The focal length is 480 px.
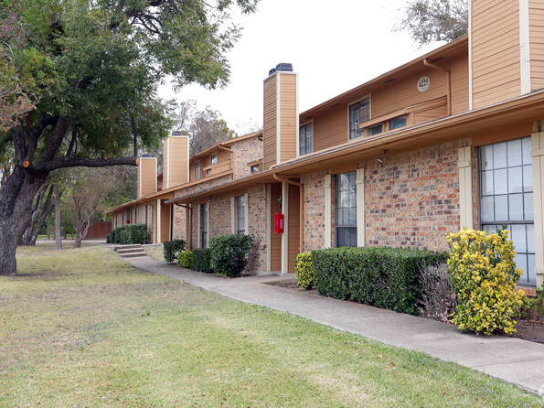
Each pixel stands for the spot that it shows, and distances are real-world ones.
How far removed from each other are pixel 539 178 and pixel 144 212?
2940 centimetres

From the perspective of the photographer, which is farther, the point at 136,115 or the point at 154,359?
the point at 136,115

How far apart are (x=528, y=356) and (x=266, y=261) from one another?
9401mm

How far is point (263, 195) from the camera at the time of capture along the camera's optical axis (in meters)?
14.1

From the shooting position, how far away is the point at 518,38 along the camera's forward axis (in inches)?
302

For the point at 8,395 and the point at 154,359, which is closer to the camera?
the point at 8,395

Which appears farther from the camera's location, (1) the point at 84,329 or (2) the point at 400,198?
(2) the point at 400,198

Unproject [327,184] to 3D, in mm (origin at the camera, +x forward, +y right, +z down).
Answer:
(11045, 1279, -451)

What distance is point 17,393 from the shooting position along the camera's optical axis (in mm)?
4351

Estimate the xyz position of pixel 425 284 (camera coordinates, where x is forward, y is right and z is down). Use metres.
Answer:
(7.22, 2.30, 1.20)

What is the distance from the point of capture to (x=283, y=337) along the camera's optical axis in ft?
20.2

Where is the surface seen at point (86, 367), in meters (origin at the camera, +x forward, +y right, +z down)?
(5.15, -2.00, 1.76)

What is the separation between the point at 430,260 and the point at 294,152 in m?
7.38

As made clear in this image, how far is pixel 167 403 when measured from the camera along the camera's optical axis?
4022 mm

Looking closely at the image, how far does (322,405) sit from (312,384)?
470 millimetres

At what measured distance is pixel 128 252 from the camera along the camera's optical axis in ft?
80.8

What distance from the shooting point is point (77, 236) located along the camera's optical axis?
3361cm

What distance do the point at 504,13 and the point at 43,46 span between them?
1184 cm

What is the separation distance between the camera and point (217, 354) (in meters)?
5.44

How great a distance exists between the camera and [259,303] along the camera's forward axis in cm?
898

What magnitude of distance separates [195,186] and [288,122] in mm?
10709

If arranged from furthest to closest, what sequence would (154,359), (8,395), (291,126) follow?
(291,126)
(154,359)
(8,395)

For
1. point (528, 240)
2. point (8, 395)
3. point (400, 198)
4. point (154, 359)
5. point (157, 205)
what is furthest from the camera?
point (157, 205)
